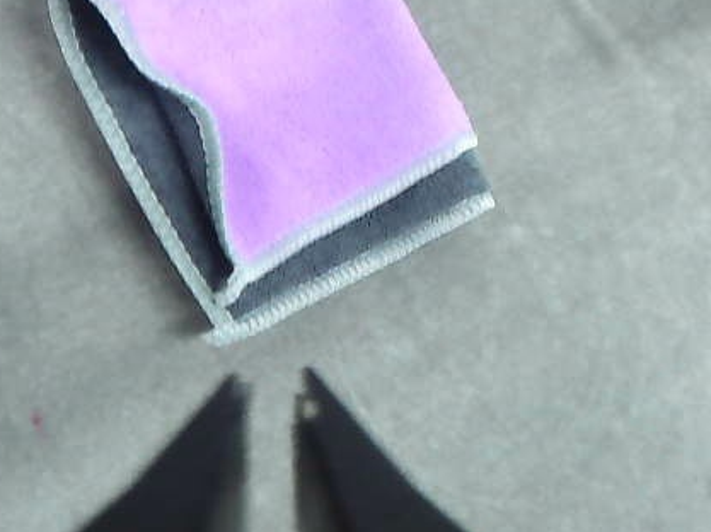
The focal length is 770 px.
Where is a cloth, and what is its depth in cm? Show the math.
Location: (283, 120)
Endpoints: (125, 171), (413, 20)
Span in pixels = √((413 - 125)² + (171 - 20)²) = 325 px
Real span ≈ 12.2 cm
Depth = focal length · real span / span in pixels = 770 · 12.2 / 325 = 28.9 cm
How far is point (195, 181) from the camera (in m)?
0.258
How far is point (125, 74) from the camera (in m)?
0.265
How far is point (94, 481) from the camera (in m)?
0.228
